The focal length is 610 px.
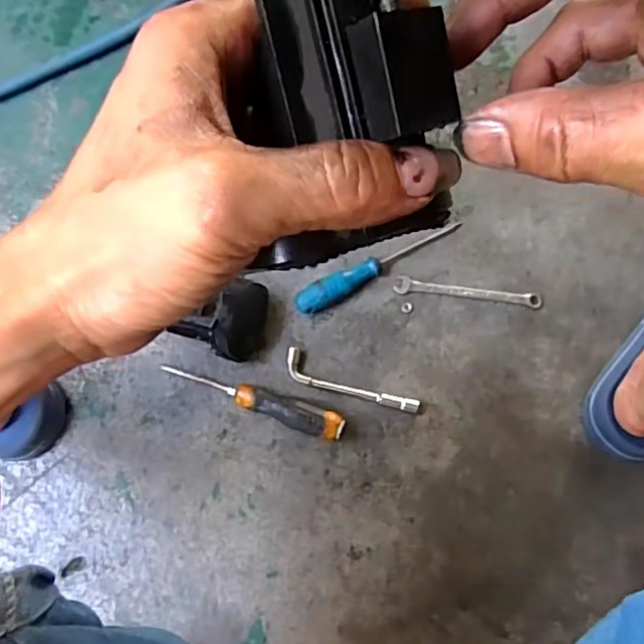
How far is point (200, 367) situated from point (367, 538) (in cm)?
24.4

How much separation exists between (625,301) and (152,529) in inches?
21.41

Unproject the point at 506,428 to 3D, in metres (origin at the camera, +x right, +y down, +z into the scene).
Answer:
(0.189, 0.109, 0.614)

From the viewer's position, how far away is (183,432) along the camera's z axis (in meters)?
0.625

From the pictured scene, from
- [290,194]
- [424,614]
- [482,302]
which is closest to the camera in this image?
[290,194]

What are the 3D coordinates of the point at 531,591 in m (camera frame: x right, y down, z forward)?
(0.207, 0.266, 0.585)

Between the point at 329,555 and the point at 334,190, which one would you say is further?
the point at 329,555

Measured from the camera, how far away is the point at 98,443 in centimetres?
62.4

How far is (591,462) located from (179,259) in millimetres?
569

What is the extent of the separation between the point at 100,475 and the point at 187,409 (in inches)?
4.23

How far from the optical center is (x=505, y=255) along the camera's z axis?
65.8cm

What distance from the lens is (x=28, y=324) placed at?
0.168 metres

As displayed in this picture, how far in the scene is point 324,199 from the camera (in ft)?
0.525

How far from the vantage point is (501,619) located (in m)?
0.578

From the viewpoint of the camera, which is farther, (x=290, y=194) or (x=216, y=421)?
(x=216, y=421)

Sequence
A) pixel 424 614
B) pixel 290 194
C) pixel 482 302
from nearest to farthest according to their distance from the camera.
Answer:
pixel 290 194 → pixel 424 614 → pixel 482 302

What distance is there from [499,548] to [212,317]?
1.191 feet

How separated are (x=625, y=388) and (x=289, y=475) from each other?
340mm

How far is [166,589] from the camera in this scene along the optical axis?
58.8cm

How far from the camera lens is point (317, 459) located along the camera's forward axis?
61.3 cm

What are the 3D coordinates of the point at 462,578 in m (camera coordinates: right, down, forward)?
(0.138, 0.252, 0.586)

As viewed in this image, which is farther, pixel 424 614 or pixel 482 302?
pixel 482 302

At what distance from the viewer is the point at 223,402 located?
630mm
